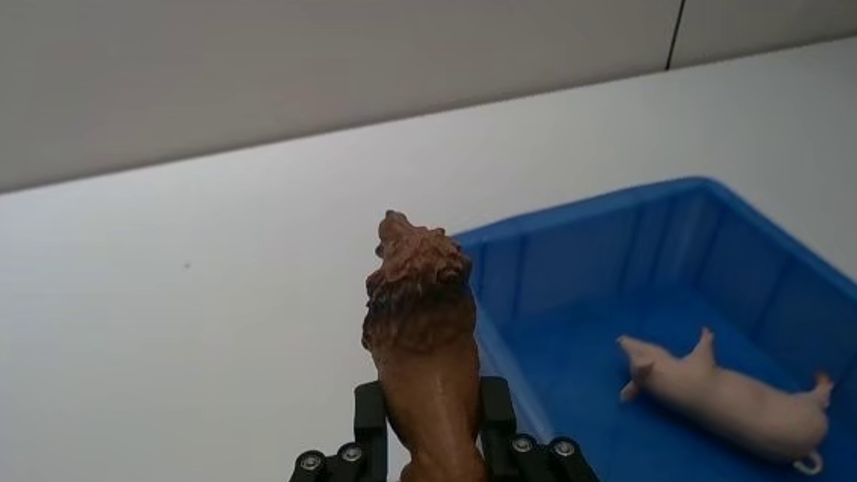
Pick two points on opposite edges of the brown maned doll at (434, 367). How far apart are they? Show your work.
Physical size ≈ 2.9 cm
Endpoints: (378, 372), (478, 364)
Size in the image = √((478 − 378)² + (372 − 364)²) = 100 px
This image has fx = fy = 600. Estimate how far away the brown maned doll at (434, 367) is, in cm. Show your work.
Distance from the camera = focal length × physical size ÷ size in the image = 600 × 2.9 ÷ 100 = 17.4 cm
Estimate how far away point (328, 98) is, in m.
0.509
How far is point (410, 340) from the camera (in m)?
0.166
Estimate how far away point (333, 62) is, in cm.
49.3
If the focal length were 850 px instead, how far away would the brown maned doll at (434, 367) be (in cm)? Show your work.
Distance from the camera = focal length × physical size ÷ size in the image = 850 × 2.9 ÷ 100 = 24.6 cm
